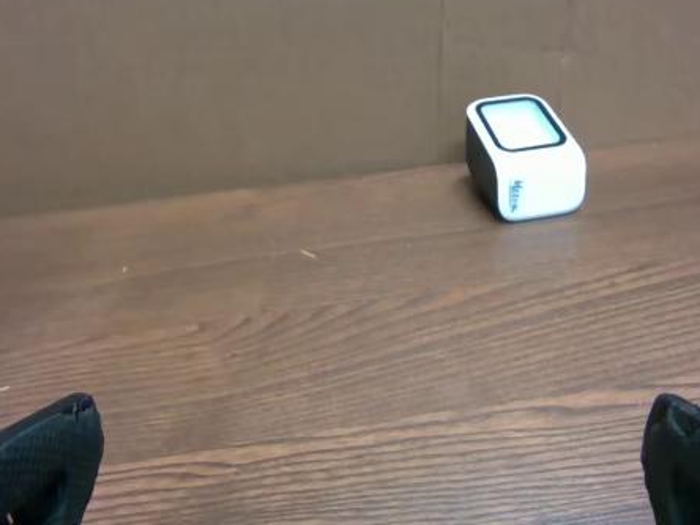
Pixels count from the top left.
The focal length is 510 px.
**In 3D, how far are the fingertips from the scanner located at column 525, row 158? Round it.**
43 cm.

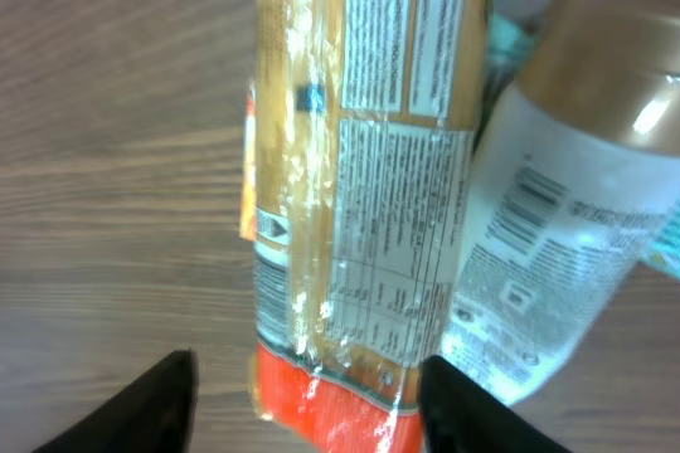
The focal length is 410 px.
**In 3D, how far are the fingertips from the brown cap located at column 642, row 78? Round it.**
10 cm.

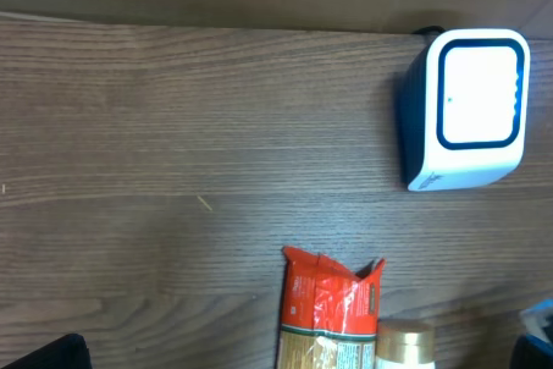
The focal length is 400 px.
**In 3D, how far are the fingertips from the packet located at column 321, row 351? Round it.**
23 cm.

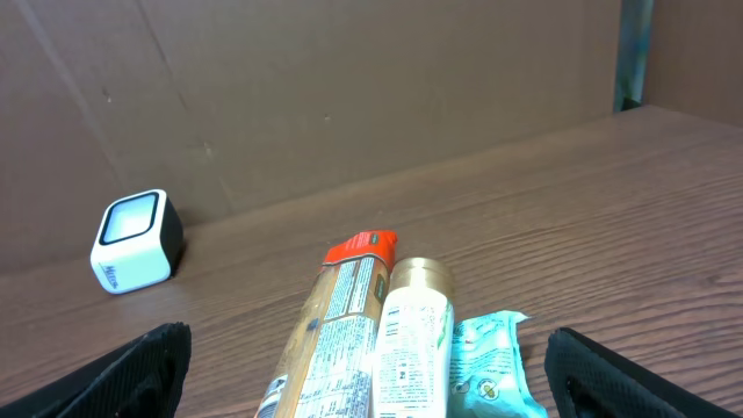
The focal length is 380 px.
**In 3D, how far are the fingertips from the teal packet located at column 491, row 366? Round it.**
18 cm.

